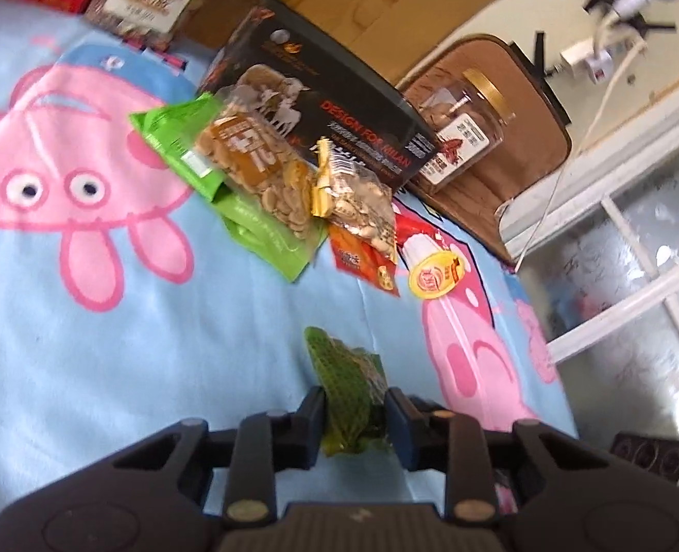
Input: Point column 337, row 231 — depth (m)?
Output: Approximately 0.259 meters.
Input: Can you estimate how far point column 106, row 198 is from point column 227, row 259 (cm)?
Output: Approximately 6.7 centimeters.
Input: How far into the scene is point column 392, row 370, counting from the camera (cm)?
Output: Approximately 22.3 centimeters.
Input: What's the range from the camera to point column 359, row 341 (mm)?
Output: Approximately 217 millimeters.
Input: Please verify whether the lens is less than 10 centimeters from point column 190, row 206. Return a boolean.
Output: False
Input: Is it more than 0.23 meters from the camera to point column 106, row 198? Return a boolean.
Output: False
